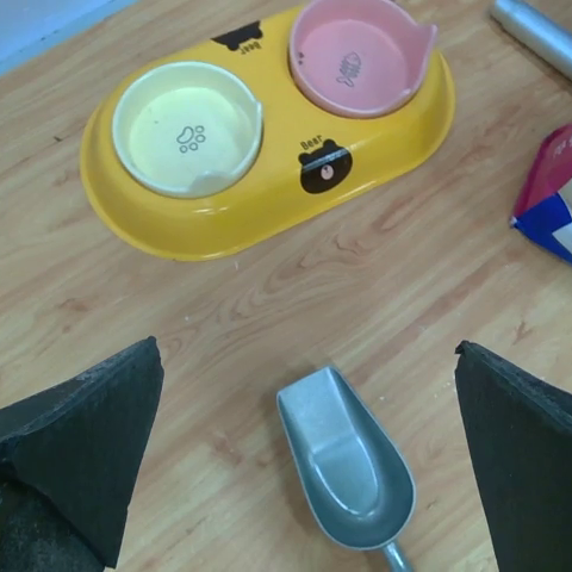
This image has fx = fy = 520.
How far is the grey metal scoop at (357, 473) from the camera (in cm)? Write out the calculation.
Actual span ≈ 8.1 cm
Endpoints: (306, 499), (399, 453)
Apparent span = √((399 - 306)² + (499 - 453)²) = 104 px
Depth = focal length × actual span / apparent span = 520 × 8.1 / 104 = 40.5 cm
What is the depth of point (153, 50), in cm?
51.8
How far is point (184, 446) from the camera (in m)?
0.428
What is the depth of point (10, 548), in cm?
7.4
